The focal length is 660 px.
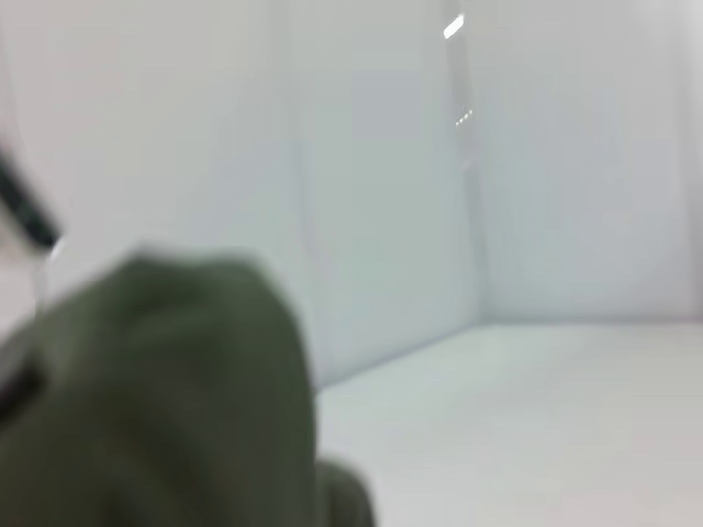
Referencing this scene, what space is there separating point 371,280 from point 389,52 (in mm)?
382

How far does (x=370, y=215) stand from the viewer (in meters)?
1.071

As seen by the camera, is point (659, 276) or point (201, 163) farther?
point (659, 276)

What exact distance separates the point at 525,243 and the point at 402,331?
0.286 m

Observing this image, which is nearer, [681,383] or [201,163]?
[681,383]

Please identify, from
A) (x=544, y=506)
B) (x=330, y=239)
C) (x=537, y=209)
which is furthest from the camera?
(x=537, y=209)

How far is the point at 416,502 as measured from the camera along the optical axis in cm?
53.1

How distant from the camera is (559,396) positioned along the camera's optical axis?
2.417 ft

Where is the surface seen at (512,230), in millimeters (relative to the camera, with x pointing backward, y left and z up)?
(-1215, -281, 66)

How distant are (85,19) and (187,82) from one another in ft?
0.455

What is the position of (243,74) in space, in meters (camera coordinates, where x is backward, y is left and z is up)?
(-0.930, 0.160, 0.268)

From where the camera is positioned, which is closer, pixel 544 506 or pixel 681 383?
pixel 544 506

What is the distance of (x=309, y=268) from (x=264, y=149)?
185 millimetres

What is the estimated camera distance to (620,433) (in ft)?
1.974

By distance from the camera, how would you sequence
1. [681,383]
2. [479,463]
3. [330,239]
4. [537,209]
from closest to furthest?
[479,463]
[681,383]
[330,239]
[537,209]

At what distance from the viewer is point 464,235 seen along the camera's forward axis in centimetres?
121.0

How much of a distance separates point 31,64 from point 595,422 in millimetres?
711

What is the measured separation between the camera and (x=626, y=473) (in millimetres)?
516

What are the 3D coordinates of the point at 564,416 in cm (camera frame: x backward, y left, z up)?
(-66.8, -20.5, -15.0)

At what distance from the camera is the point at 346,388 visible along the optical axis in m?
0.949

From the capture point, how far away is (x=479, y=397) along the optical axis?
78.8 cm

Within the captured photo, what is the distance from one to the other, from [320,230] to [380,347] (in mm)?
220

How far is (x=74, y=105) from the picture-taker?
0.783 metres
